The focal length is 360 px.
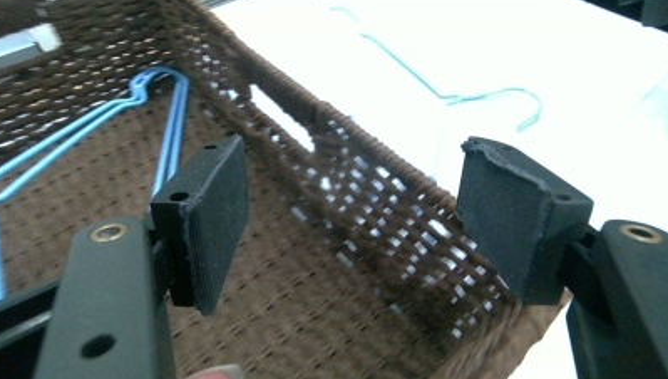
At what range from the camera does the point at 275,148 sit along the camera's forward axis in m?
0.267

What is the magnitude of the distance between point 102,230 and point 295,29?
440 mm

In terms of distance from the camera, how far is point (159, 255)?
0.075 metres

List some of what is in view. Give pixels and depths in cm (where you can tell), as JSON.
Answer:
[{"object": "basket", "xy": [369, 186], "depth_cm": 20.6}, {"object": "hangers", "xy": [87, 131]}]

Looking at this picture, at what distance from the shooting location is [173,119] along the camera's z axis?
0.338 m

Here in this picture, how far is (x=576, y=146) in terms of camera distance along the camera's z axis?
0.354 metres

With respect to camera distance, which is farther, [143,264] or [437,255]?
[437,255]

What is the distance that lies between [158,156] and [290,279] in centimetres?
16.7

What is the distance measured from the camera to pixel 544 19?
49.7 centimetres

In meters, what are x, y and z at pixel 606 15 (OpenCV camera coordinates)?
(0.377, -0.240, 0.506)

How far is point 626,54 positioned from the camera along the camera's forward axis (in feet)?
1.479

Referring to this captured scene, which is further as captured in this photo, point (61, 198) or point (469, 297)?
point (61, 198)

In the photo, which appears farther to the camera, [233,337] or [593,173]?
[593,173]

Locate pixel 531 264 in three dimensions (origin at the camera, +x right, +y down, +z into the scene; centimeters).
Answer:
(4.5, 1.7, 8.3)

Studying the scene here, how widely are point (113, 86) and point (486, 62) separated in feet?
1.329

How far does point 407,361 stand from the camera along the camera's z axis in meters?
0.227

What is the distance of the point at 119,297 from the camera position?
5.7cm

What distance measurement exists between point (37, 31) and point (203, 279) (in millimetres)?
367
